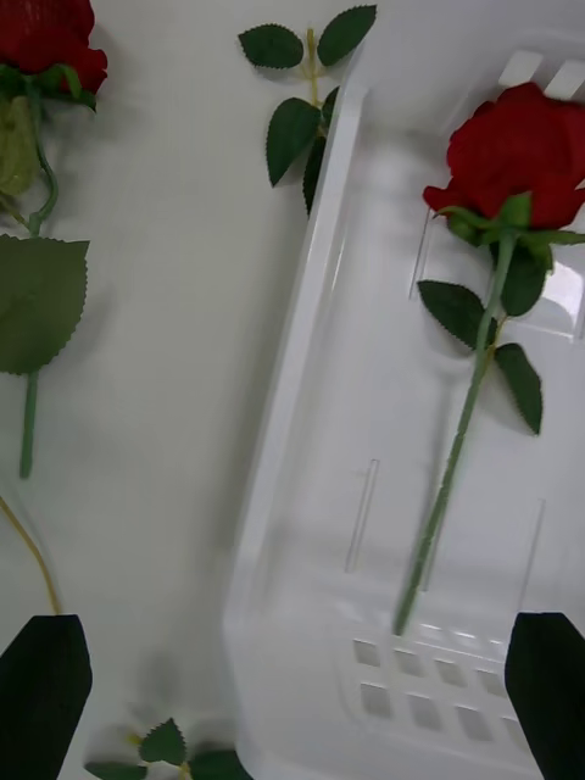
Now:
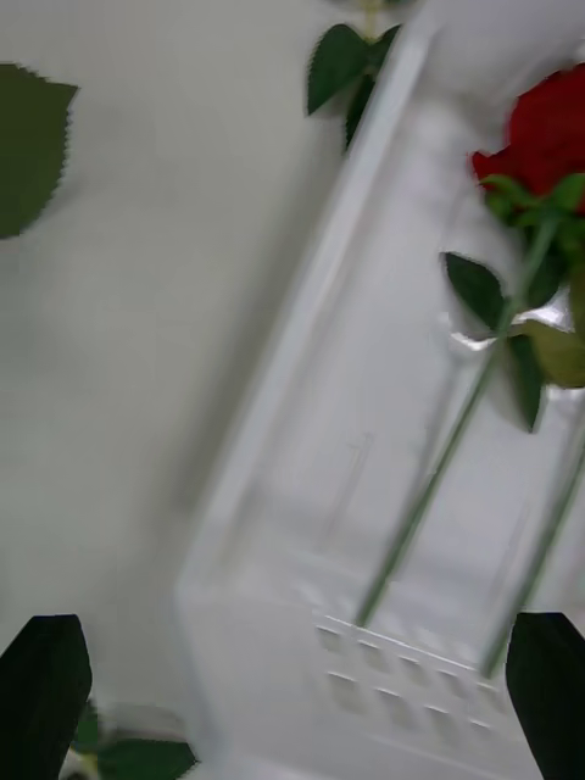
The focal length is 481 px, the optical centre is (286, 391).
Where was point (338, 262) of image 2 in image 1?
[312, 319]
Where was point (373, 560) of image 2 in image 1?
[399, 574]
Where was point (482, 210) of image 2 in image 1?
[448, 234]
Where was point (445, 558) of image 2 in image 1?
[468, 564]
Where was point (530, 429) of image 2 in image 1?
[535, 432]
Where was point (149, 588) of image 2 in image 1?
[207, 619]
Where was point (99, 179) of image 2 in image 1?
[109, 284]
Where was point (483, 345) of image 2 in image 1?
[470, 360]
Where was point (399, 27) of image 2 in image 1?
[338, 89]
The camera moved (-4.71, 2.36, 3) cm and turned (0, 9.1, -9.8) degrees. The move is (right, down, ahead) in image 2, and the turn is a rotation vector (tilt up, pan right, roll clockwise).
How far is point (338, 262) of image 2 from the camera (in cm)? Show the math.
Same point in image 1: (312, 319)
Lens distortion: small
Corrected for the turn = (312, 319) rotated by (0, -9.1, 9.8) degrees = (248, 318)
Disparity in x = 248 - 338 = -90 px
Pixels from centre = 248 - 286 = -38 px
Depth = (focal length × move right - pixels from centre × move ahead) / disparity = (481 × (-4.71) - (-38) × 3) / (-90) = (-2265.51 - (-114)) / (-90) = -2151.51 / (-90) = 23.9 cm
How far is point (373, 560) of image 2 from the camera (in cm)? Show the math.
Same point in image 1: (399, 574)
Lens distortion: small
Corrected for the turn = (399, 574) rotated by (0, -9.1, 9.8) degrees = (289, 580)
Disparity in x = 289 - 373 = -84 px
Pixels from centre = 289 - 286 = 3 px
Depth = (focal length × move right - pixels from centre × move ahead) / disparity = (481 × (-4.71) - 3 × 3) / (-84) = (-2265.51 - 9) / (-84) = -2274.51 / (-84) = 27.1 cm
